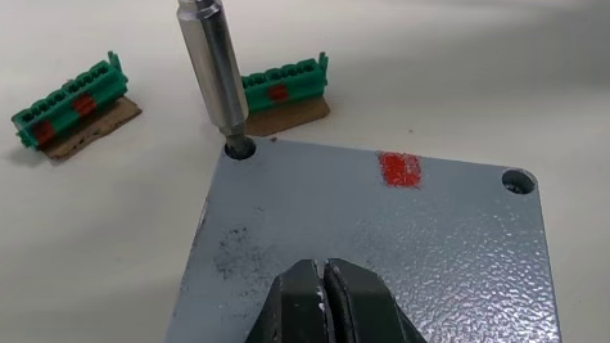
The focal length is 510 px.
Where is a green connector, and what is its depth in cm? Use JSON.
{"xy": [96, 89], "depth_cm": 20.2}
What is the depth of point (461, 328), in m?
0.096
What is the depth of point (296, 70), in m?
0.198
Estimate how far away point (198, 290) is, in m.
0.100
